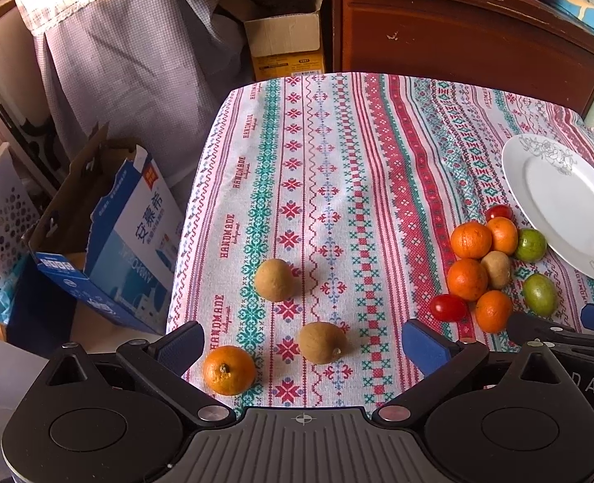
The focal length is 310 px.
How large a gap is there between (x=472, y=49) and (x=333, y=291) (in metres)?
0.369

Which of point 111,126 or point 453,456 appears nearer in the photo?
point 453,456

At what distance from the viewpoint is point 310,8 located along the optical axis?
0.589m

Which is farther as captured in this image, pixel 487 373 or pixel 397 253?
pixel 397 253

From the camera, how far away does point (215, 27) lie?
38.0 cm

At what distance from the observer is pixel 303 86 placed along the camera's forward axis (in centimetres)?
34.7

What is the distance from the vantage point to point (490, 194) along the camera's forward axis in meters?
0.255

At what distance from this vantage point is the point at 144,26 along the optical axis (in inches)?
13.07

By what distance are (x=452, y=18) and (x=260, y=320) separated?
40.4 centimetres

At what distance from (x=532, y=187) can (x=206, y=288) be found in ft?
1.078

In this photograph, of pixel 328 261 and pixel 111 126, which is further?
pixel 111 126

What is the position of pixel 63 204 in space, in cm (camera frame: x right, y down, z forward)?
(-34.9, -5.7, 36.3)

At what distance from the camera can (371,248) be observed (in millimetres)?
233

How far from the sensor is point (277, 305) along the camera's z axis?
0.212 metres

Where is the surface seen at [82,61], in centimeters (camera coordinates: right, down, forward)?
(-33.5, -28.2, 33.2)

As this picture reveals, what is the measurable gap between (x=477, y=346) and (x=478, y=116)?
1.147 ft

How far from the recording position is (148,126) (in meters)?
0.465

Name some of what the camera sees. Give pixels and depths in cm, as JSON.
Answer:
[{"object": "brown fruit", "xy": [323, 343], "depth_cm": 16.9}, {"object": "lone orange", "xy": [229, 371], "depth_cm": 16.2}]
